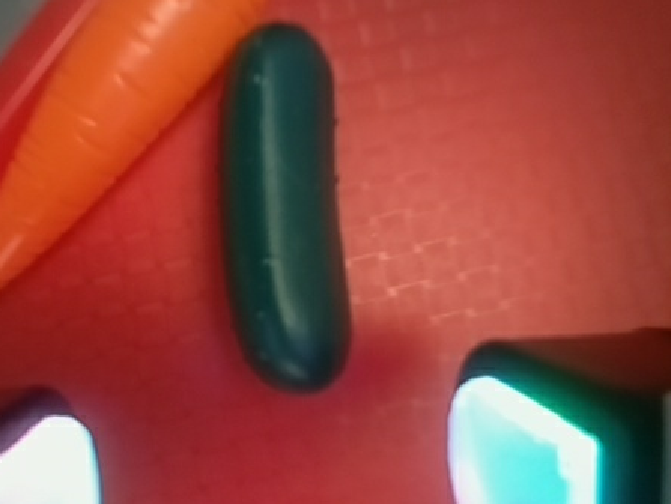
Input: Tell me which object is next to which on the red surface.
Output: The dark green pickle-shaped object is next to the orange carrot.
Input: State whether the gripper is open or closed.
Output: Open
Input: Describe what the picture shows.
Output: A dark green, pickle-shaped object and an orange toy carrot lie on a red textured surface, with two gripper fingertips at the bottom of the view.
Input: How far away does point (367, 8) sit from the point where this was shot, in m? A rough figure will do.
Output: Around 0.12 metres.
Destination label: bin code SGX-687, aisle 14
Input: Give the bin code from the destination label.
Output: SGX-687
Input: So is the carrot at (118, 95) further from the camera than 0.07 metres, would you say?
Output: yes
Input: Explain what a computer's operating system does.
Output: An operating system manages a computer's hardware and lets other programs run on it.
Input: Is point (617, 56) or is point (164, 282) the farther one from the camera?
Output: I think point (617, 56).
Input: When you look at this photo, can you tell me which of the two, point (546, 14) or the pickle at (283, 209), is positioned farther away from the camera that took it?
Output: I think point (546, 14).
